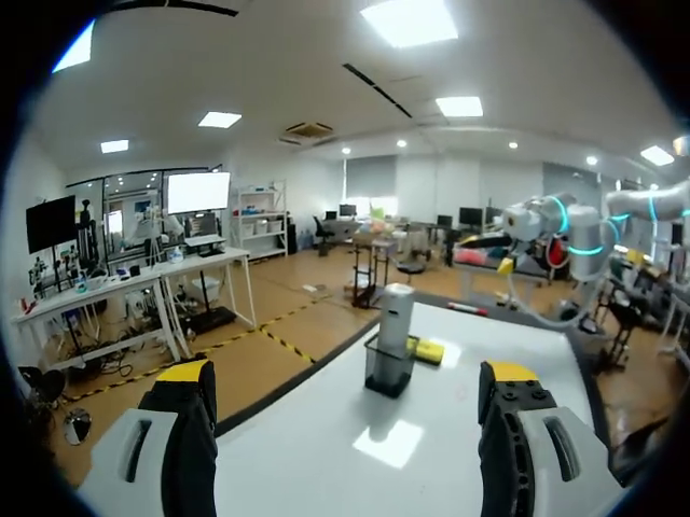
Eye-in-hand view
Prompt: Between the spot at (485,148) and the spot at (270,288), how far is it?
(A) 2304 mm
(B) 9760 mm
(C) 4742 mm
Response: C

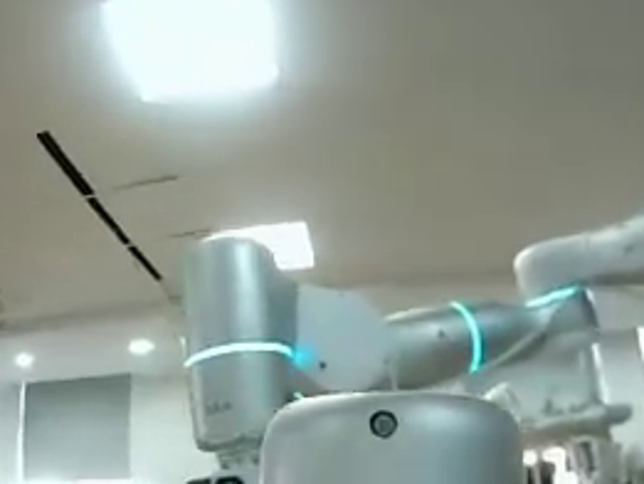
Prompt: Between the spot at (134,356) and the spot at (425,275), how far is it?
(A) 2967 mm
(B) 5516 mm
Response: A

